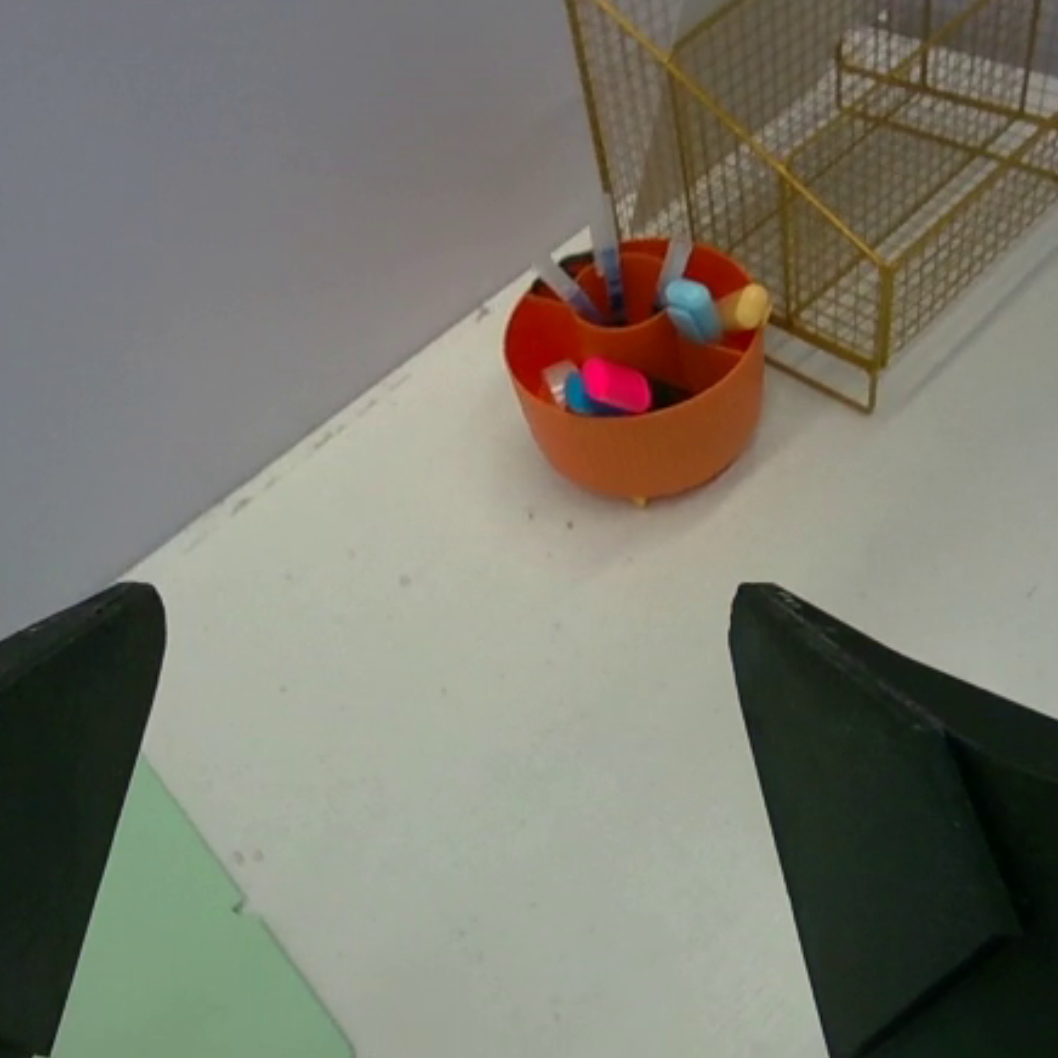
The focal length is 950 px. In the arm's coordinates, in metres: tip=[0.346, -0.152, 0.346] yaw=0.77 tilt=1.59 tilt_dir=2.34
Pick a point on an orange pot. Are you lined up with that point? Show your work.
Orange pot: pixel (670, 450)
Going straight down, the gripper lands at: (678, 1036)
Gap right in the image ≈ 0.039 m
Gap up in the image ≈ 0.276 m
Image right, in the arm's axes = (cos(yaw), sin(yaw)) = (cos(0.77), sin(0.77)) = (0.718, 0.696)
Image up, in the arm's axes = (-sin(yaw), cos(yaw)) = (-0.696, 0.718)
Move = gap right × image right + gap up × image up = 0.039 × (0.718, 0.696) + 0.276 × (-0.696, 0.718) = (-0.164, 0.225) m
Goal = tip + move = (0.346, -0.152) + (-0.164, 0.225) = (0.182, 0.073) m
Distance to move = √((-0.164)² + 0.225²) = 0.278 m
Lined up (within 0.02 m)? 0.278 ≥ 0.02, so no
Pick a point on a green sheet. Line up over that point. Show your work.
Green sheet: pixel (185, 983)
Going straight down, the gripper lands at: (678, 1036)
Gap right in the image ≈ -0.243 m
Gap up in the image ≈ 0.034 m
Image right, in the arm's axes = (cos(yaw), sin(yaw)) = (cos(0.77), sin(0.77)) = (0.718, 0.696)
Image up, in the arm's axes = (-sin(yaw), cos(yaw)) = (-0.696, 0.718)
Move = gap right × image right + gap up × image up = -0.243 × (0.718, 0.696) + 0.034 × (-0.696, 0.718) = (-0.198, -0.145) m
Goal = tip + move = (0.346, -0.152) + (-0.198, -0.145) = (0.148, -0.297) m
Distance to move = √((-0.198)² + (-0.145)²) = 0.245 m
Lined up before moving (within 0.02 m)? 0.245 ≥ 0.02, so no
